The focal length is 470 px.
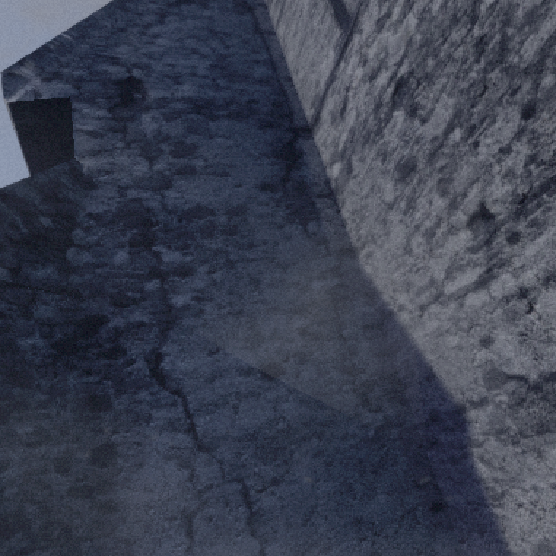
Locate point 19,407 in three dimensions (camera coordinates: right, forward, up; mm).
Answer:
(-1590, 2872, -803)

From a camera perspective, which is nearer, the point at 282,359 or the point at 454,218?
the point at 454,218

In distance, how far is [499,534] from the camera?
9.87 ft

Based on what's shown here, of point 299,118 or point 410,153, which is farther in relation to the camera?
point 299,118

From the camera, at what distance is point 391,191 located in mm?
3812

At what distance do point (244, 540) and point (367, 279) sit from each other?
2.38 meters

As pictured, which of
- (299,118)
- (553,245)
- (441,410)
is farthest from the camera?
(299,118)

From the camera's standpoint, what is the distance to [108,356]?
3.46 metres

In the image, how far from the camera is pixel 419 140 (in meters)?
3.42

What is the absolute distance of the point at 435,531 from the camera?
3.41m

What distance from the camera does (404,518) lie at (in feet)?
11.2

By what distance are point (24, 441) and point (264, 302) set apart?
2.02 metres

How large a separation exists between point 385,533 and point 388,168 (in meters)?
2.79

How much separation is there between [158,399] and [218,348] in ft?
1.98

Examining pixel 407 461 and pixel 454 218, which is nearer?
pixel 454 218

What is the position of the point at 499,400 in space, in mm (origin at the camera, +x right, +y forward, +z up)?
(1402, 2907, -775)

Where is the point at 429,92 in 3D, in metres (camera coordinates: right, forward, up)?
(1.06, 3.27, 1.28)

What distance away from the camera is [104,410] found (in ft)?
10.8

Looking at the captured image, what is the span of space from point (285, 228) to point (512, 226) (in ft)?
7.14

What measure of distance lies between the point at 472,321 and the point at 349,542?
1772mm

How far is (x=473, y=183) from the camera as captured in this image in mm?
2959

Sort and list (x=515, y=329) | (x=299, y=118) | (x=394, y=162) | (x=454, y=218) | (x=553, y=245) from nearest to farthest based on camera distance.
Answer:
1. (x=553, y=245)
2. (x=515, y=329)
3. (x=454, y=218)
4. (x=394, y=162)
5. (x=299, y=118)

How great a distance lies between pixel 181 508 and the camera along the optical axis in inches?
122
